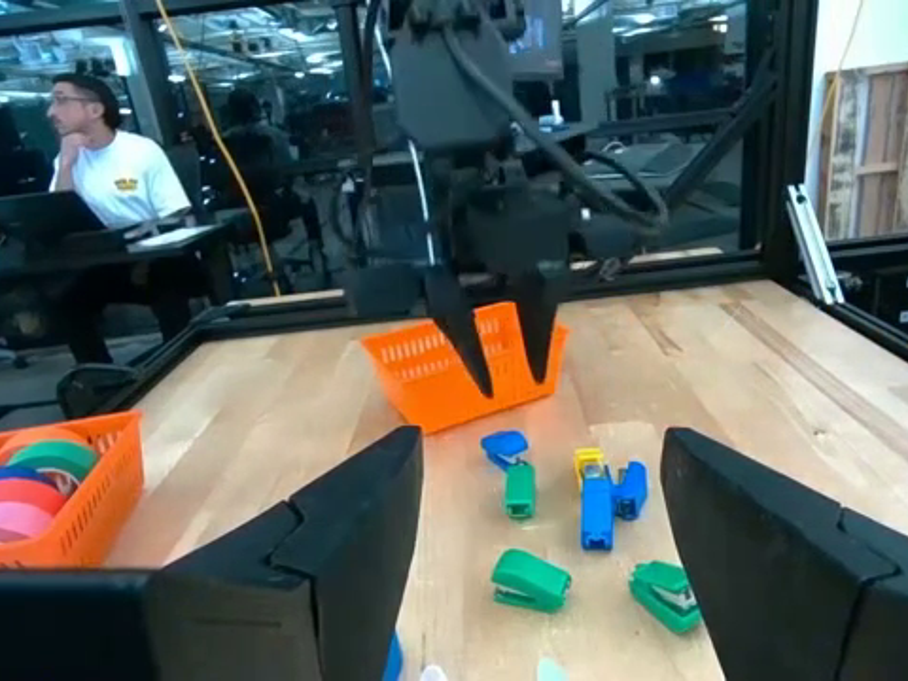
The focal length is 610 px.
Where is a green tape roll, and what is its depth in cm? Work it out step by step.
Pixel: (59, 460)
Opposite edges: (30, 446), (86, 475)
Span in pixels = sqrt((86 - 30)^2 + (475 - 446)^2) = 63 px
True span ≈ 4.2 cm
Depth = focal length * true span / span in pixels = 610 * 4.2 / 63 = 40.7 cm
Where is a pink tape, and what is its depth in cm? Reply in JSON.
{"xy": [10, 521], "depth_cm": 33.9}
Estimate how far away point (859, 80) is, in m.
2.92
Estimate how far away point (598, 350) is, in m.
0.62
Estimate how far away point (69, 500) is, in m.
0.36
